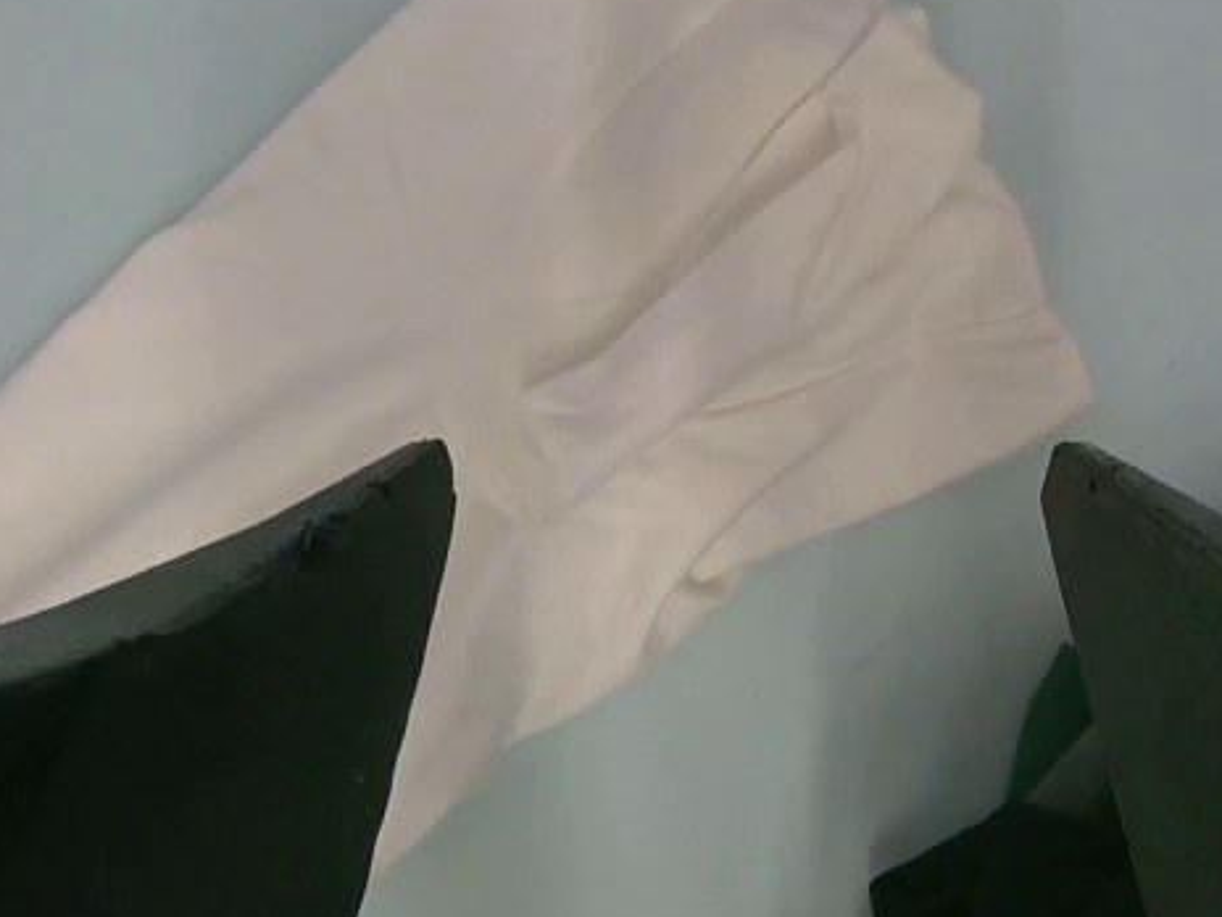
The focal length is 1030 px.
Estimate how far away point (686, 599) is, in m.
0.359
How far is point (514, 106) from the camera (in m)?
0.351
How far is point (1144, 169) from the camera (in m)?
0.375
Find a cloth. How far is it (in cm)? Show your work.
Pixel: (641, 222)
Opposite edges: (266, 139), (716, 602)
Size in the image = sqrt((716 - 266)^2 + (602 - 139)^2) = 646 px
Physical size ≈ 22.0 cm
Distance from the camera = focal length * physical size / size in the image = 1030 * 22.0 / 646 = 35.1 cm
